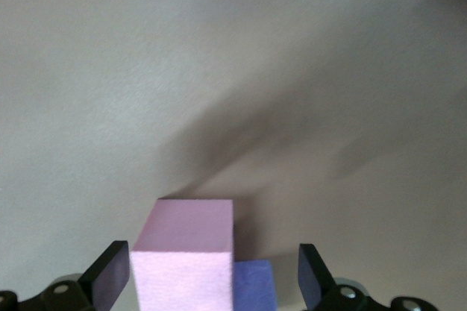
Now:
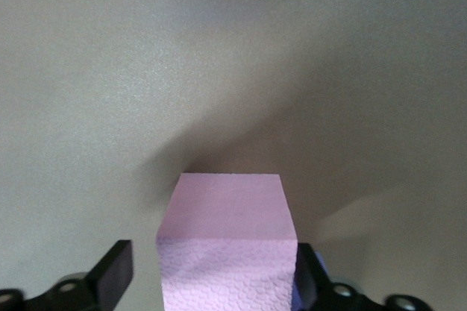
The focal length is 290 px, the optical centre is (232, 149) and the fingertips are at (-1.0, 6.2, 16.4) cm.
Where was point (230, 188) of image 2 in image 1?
[191, 212]
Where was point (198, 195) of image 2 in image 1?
[167, 218]
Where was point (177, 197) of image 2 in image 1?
[150, 220]
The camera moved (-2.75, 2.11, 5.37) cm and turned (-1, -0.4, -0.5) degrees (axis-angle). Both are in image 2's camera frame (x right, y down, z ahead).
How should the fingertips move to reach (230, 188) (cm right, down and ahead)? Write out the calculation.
In image 1: (191, 212)
Lens distortion: small
Corrected for the turn = (191, 212) rotated by (1, 0.4, 0.5) degrees = (193, 206)
Parallax in x = 193 - 230 = -37 px
Pixels from centre = 193 - 232 = -39 px
Depth = (focal length * move right - pixels from centre * move ahead) / parallax = (290 * (-2.75) - (-39) * 5.37) / (-37) = (-797.5 - (-209.43)) / (-37) = -588.07 / (-37) = 15.9 cm
Right of the camera = (x - centre x) * depth / focal length = (230 - 232) * 15.9 / 290 = -0.1 cm
Down from the camera = (y - centre y) * depth / focal length = (188 - 149) * 15.9 / 290 = 2.1 cm
From the fingertips = (right, down, depth) - fingertips = (-0.1, 2.1, 15.9) - (-1.0, 6.2, 16.4) = (0.9, -4.1, -0.5) cm
Between the fingers? no
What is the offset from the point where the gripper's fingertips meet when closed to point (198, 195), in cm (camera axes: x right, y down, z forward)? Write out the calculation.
In image 1: (167, 218)
Lens distortion: small
Corrected for the turn = (167, 218) rotated by (1, 0.4, 0.5) degrees = (169, 212)
Parallax in x = 169 - 198 = -29 px
Pixels from centre = 169 - 232 = -63 px
Depth = (focal length * move right - pixels from centre * move ahead) / parallax = (290 * (-2.75) - (-63) * 5.37) / (-29) = (-797.5 - (-338.31)) / (-29) = -459.19 / (-29) = 15.8 cm
Right of the camera = (x - centre x) * depth / focal length = (198 - 232) * 15.8 / 290 = -1.9 cm
Down from the camera = (y - centre y) * depth / focal length = (195 - 149) * 15.8 / 290 = 2.5 cm
From the fingertips = (right, down, depth) - fingertips = (-1.9, 2.5, 15.8) - (-1.0, 6.2, 16.4) = (-0.9, -3.7, -0.6) cm
Between the fingers? no
